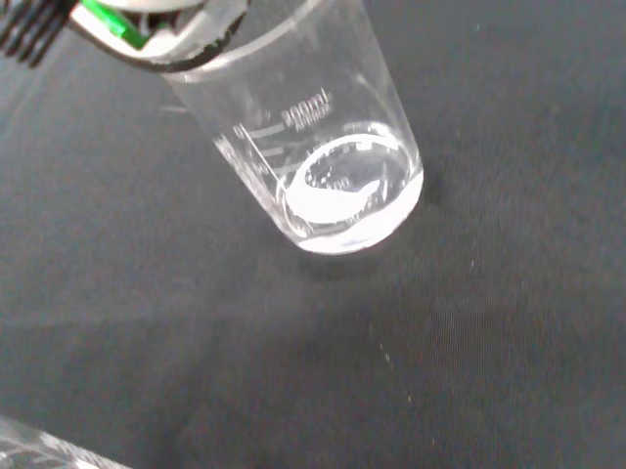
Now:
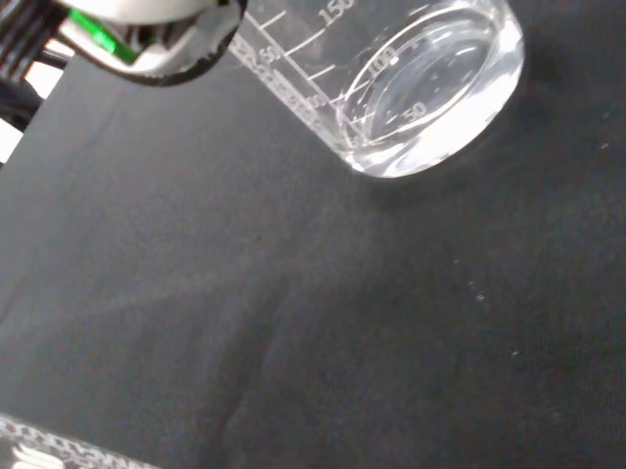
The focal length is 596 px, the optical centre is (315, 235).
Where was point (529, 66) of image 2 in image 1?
[425, 188]
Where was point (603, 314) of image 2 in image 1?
[466, 378]
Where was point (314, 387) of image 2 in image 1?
[257, 412]
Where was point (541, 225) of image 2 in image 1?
[429, 311]
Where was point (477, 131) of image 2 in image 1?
[387, 231]
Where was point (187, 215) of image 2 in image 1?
[118, 245]
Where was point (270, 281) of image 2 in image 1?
[212, 321]
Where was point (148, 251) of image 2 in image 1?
[74, 273]
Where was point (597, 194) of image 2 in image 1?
[466, 296]
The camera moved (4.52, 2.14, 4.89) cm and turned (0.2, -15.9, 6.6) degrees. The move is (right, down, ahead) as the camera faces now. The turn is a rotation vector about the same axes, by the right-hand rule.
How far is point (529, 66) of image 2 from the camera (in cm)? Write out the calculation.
Same point in image 1: (425, 188)
Lens distortion: small
Without the rotation = (425, 188) rotated by (-0.2, 15.9, -6.6) degrees = (603, 162)
Disparity in y = 162 − 66 = 96 px
Pixels from centre = 162 − 235 = -73 px
Depth = (focal length × move down − pixels from centre × move ahead) ÷ disparity = (596 × 2.14 − (-73) × 4.89) ÷ 96 = (1275.44 − (-356.97)) ÷ 96 = 1632.41 ÷ 96 = 17.0 cm
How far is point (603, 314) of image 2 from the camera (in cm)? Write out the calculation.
Same point in image 1: (466, 378)
Lens distortion: small
Without the rotation = (466, 378) rotated by (-0.2, 15.9, -6.6) degrees = (679, 367)
Disparity in x = 679 − 603 = 76 px
Pixels from centre = 679 − 315 = 364 px
Depth = (focal length × move right − pixels from centre × move ahead) ÷ disparity = (596 × 4.52 − 364 × 4.89) ÷ 76 = (2693.92 − 1779.96) ÷ 76 = 913.96 ÷ 76 = 12.0 cm
